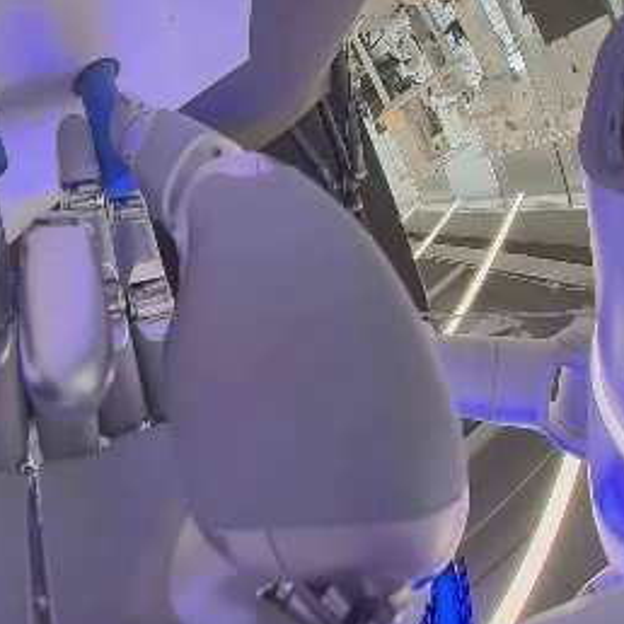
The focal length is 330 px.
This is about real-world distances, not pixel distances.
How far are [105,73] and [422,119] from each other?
3.764m

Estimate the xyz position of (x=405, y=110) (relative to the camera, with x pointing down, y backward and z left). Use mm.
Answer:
(-1612, -3177, -1066)

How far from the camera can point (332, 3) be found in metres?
0.208

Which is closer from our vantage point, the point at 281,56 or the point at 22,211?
the point at 22,211

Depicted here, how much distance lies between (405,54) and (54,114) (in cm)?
370.0

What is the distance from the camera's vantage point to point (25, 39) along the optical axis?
0.055 m

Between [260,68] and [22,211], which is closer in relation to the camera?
[22,211]

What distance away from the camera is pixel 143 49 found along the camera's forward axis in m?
0.108

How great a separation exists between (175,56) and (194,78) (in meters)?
0.039

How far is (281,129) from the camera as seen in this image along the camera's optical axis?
578 mm

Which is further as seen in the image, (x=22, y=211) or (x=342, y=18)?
(x=342, y=18)

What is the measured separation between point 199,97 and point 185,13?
101mm

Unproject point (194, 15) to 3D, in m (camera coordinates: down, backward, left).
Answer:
(-0.107, -0.114, 0.047)

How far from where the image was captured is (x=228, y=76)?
20.4 centimetres

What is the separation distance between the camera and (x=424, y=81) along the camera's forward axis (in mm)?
2973

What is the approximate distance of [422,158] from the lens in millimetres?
3469

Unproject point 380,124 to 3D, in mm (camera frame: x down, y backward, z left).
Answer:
(-1465, -3130, -769)

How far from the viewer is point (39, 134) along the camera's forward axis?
0.098 m

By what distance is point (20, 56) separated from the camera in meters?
0.058

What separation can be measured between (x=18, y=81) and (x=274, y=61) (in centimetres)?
22.0

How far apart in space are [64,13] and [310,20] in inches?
7.88
